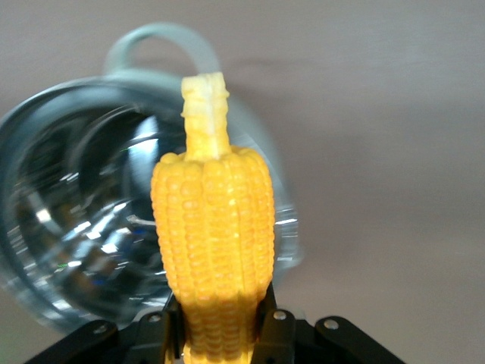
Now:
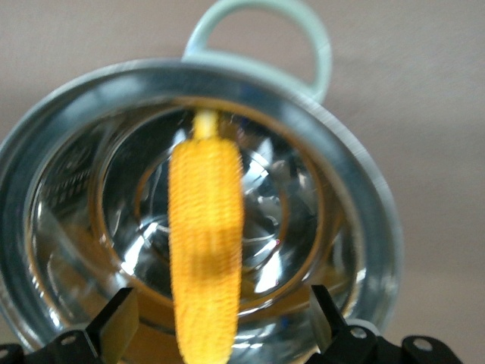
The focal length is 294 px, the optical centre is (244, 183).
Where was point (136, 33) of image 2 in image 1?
[93, 50]
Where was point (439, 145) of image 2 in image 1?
[353, 127]
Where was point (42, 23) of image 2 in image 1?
[15, 46]
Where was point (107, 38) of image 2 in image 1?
[70, 55]
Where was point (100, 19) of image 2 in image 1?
[62, 40]
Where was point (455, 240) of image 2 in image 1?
[378, 207]
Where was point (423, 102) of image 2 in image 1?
[334, 92]
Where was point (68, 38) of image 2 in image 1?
[38, 57]
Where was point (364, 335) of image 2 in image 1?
on the gripper
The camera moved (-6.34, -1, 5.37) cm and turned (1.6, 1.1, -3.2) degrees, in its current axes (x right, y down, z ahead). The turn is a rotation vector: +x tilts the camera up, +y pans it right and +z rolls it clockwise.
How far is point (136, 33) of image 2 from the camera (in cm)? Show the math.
Match in image 1: (93, 50)
Lens distortion: small
Without the rotation = (93, 50) rotated by (-1.6, -1.1, 3.2) degrees = (95, 50)
Shift in x = 95 - 136 = -41 px
Pixels from centre = 95 - 244 = -149 px
Depth = (focal length · move right - pixels from centre · move ahead) / shift = (294 · (-6.34) - (-149) · 5.37) / (-41) = (-1863.96 - (-800.13)) / (-41) = -1063.83 / (-41) = 25.9 cm
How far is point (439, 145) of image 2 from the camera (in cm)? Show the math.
Match in image 1: (353, 127)
Lens distortion: small
Without the rotation = (353, 127) rotated by (-1.6, -1.1, 3.2) degrees = (349, 142)
Shift in x = 349 - 439 = -90 px
Pixels from centre = 349 - 244 = 105 px
Depth = (focal length · move right - pixels from centre · move ahead) / shift = (294 · (-6.34) - 105 · 5.37) / (-90) = (-1863.96 - 563.85) / (-90) = -2427.81 / (-90) = 27.0 cm
